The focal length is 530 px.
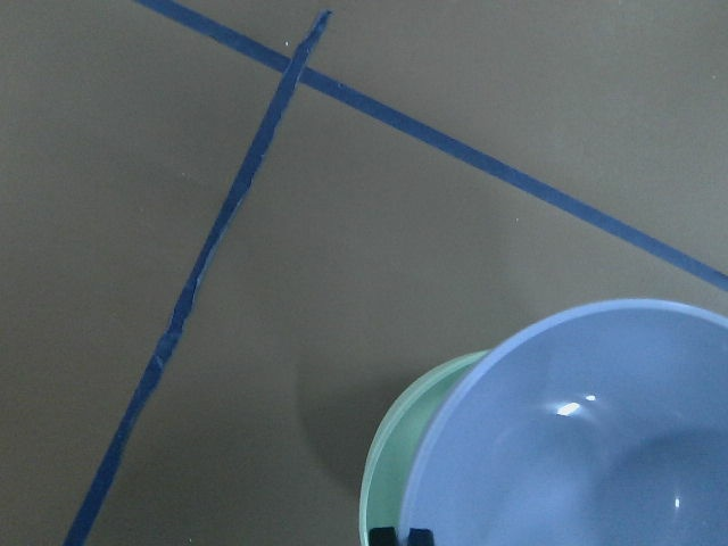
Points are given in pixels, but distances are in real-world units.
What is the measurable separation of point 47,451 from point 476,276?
0.256 metres

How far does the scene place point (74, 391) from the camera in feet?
0.929

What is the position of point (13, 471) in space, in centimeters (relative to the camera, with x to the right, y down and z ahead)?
(-18.7, 10.5, 27.9)

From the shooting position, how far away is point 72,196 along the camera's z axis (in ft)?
0.929

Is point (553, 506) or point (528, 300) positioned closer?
point (553, 506)

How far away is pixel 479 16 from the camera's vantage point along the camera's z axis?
313 mm

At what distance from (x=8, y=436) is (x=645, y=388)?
1.013 ft

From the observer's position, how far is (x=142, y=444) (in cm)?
28.8

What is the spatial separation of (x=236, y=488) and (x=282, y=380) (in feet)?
0.214

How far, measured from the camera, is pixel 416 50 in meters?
0.308

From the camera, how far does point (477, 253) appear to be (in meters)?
0.314

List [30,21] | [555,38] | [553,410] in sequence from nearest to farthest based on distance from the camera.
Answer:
[553,410]
[30,21]
[555,38]

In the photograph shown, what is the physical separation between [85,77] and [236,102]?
0.262ft

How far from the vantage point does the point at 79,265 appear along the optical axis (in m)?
0.284

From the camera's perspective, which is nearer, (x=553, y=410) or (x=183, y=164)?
(x=553, y=410)

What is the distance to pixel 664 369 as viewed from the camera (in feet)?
0.635

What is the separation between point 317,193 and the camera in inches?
11.85

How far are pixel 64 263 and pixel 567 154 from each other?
0.295m

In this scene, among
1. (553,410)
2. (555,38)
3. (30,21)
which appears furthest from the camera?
(555,38)

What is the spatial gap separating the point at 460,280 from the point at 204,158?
0.530ft

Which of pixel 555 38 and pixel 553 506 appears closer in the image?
pixel 553 506

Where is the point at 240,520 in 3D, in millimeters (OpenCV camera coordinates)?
(-69, 138, 296)

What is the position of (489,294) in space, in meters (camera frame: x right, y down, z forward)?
(0.075, 0.011, 0.316)
